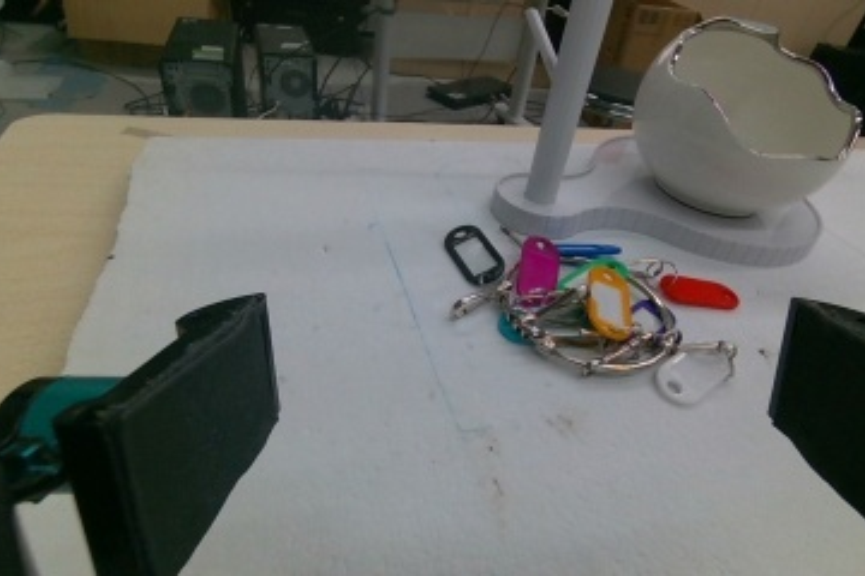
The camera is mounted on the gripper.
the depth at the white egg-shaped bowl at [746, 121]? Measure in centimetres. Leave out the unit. 38.8
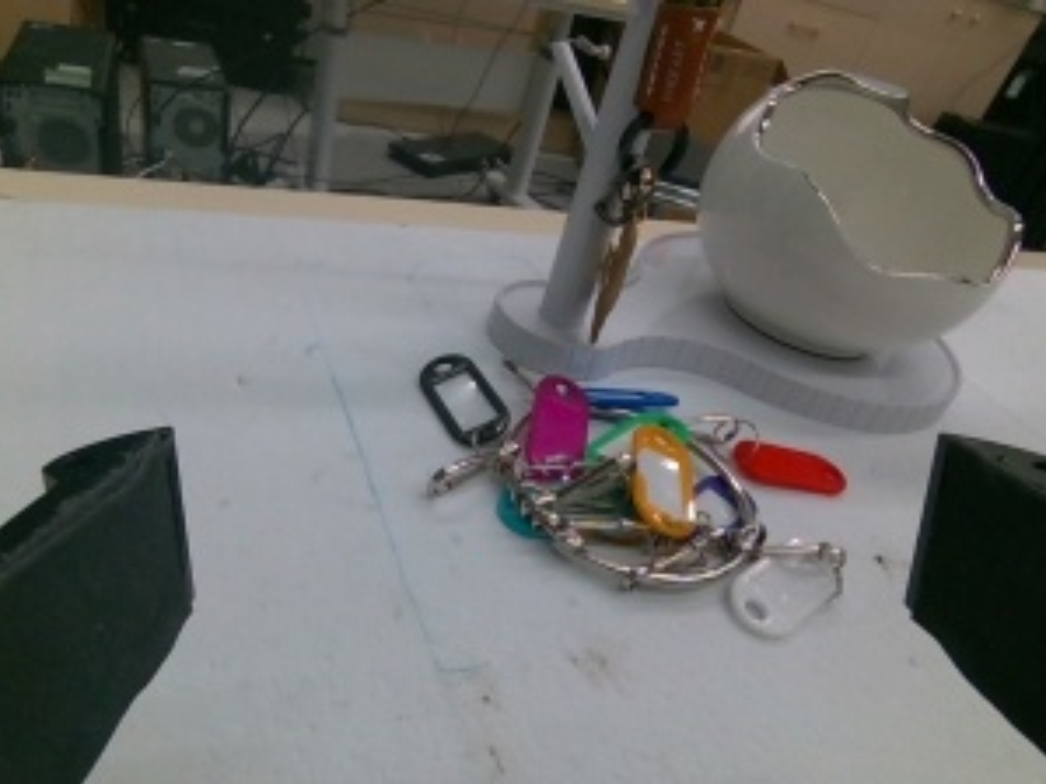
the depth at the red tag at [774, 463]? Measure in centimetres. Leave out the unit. 29.3
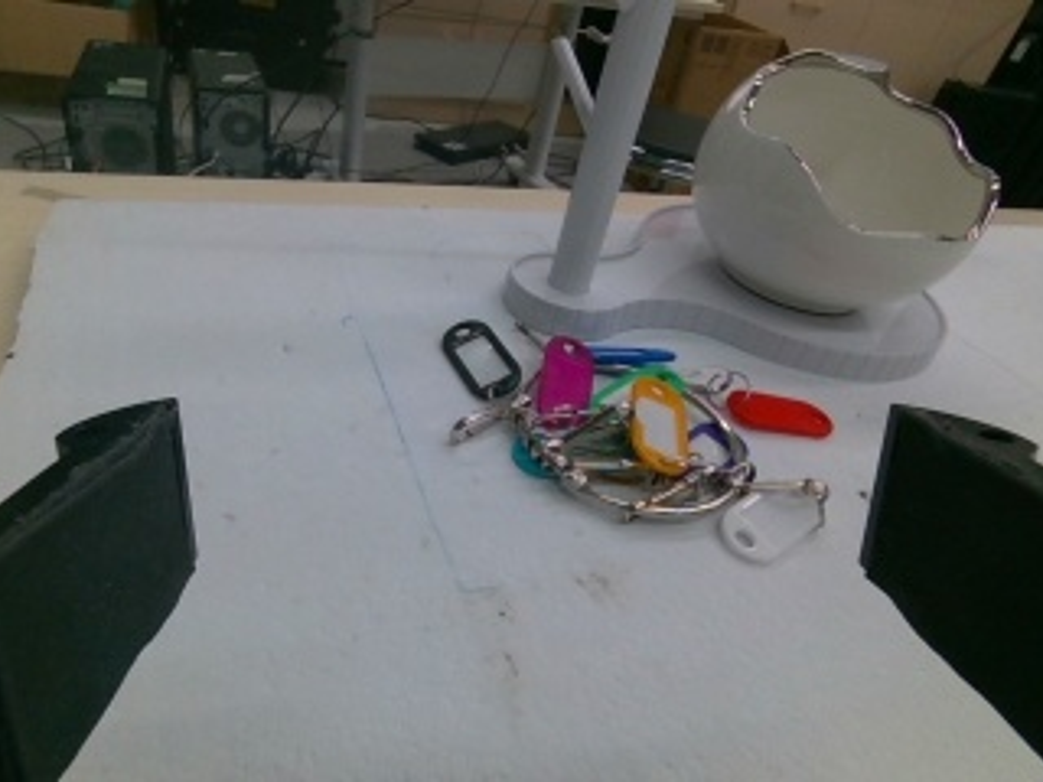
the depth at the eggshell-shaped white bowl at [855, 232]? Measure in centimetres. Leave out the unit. 30.3
